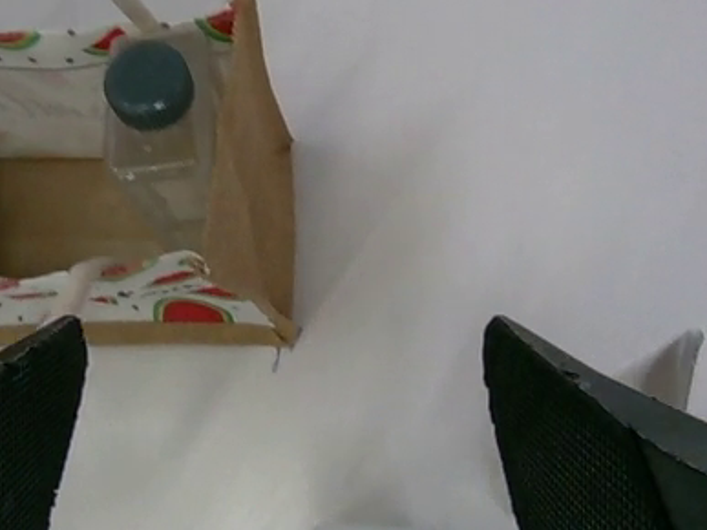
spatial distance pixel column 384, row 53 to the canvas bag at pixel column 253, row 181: 7 in
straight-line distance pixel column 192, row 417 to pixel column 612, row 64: 14 in
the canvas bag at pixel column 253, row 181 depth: 14 in
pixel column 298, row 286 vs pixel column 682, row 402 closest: Pixel column 682, row 402
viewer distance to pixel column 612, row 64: 19 in
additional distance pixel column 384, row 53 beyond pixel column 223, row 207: 8 in
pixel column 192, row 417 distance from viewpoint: 16 in
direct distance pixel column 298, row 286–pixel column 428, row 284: 3 in
